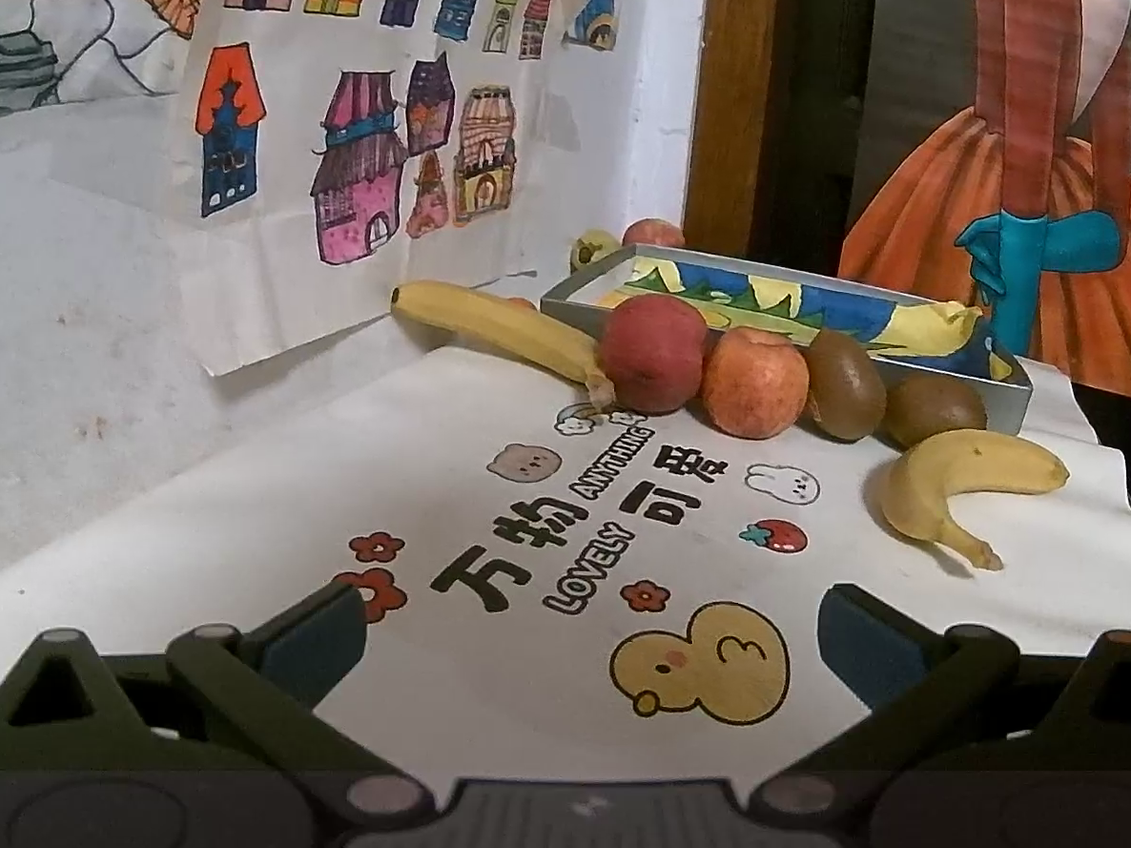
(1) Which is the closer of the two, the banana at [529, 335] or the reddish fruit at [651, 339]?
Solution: reddish fruit
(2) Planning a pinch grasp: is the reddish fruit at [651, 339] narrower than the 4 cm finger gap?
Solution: no
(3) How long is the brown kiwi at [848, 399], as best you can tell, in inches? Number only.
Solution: 2.5
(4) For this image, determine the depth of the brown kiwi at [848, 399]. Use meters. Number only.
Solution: 0.393
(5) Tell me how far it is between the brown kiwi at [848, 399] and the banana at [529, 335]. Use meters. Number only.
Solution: 0.205
